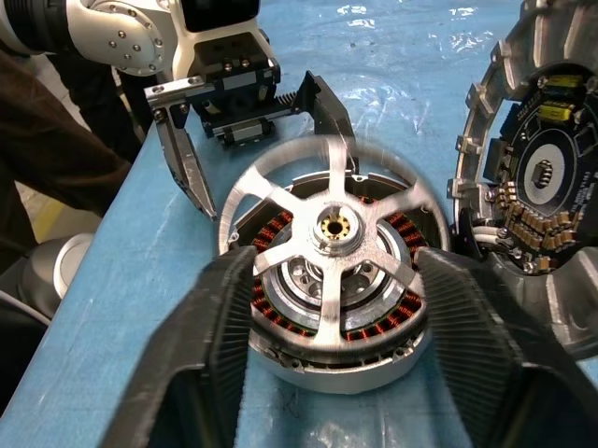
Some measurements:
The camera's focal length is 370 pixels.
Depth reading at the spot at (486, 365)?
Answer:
2.7 inches
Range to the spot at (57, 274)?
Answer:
12.5 inches
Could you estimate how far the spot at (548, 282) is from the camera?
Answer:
3.6 inches
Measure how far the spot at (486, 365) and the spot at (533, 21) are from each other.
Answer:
3.6 inches
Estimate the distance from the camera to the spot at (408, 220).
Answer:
5.6 inches
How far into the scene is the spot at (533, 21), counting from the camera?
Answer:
3.9 inches
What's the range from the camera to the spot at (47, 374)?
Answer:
6.9 inches
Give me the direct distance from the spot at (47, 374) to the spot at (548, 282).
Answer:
8.2 inches
